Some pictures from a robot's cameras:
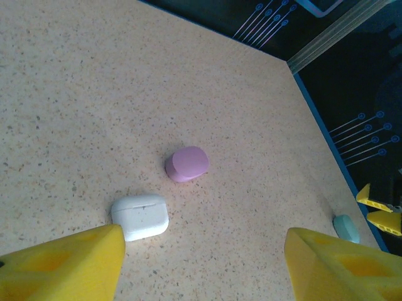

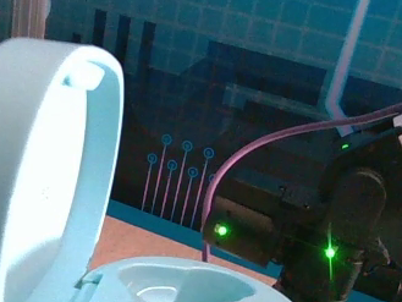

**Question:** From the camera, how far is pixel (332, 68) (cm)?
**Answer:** About 65.5 centimetres

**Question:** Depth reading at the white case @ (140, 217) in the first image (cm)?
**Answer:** About 24.6 centimetres

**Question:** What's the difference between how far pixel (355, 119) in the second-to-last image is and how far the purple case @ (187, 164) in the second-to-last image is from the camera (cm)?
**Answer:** About 37.1 centimetres

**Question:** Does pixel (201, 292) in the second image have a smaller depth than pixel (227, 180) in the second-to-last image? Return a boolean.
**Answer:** True

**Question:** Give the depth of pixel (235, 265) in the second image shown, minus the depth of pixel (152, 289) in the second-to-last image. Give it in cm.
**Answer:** 44.5 centimetres

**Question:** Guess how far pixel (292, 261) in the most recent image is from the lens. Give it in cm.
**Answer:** About 37.3 centimetres

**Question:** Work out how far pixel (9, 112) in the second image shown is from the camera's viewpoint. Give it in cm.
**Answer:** About 4.8 centimetres

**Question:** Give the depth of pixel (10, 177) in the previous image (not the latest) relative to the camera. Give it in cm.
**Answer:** About 21.5 centimetres

